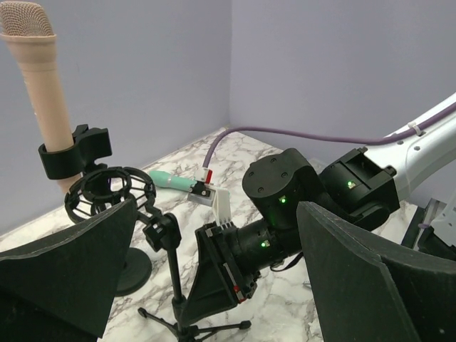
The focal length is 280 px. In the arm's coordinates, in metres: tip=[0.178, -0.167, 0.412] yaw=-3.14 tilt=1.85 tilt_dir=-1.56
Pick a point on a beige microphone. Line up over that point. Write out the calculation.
Beige microphone: at (27, 33)
Spot straight below the gripper: below the picture
Offset right in the picture: about -0.203 m
Offset up in the picture: about 0.198 m
Picture right, in the arm's axes = (cos(yaw), sin(yaw)) = (cos(-3.14), sin(-3.14)) = (-1.000, -0.002)
Picture up, in the arm's axes = (-sin(yaw), cos(yaw)) = (0.002, -1.000)
Move = offset right * picture right + offset up * picture up = -0.203 * (-1.000, -0.002) + 0.198 * (0.002, -1.000) = (0.203, -0.198) m
Target = tip + move = (0.178, -0.167) + (0.203, -0.198) = (0.381, -0.365) m
Length of the move = sqrt(0.203^2 + (-0.198)^2) = 0.284 m
Lined up to begin with (within 0.02 m)? 0.284 >= 0.02, so no
